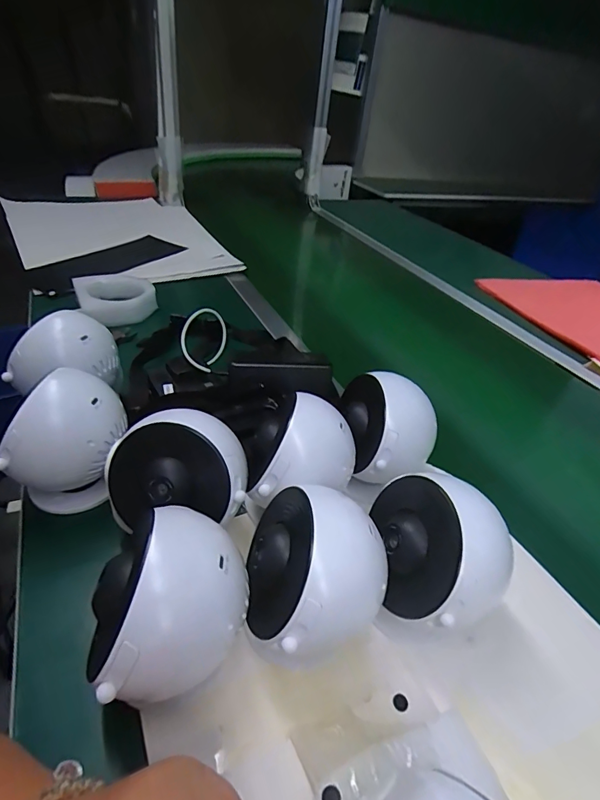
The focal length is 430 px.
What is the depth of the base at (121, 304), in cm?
70.3
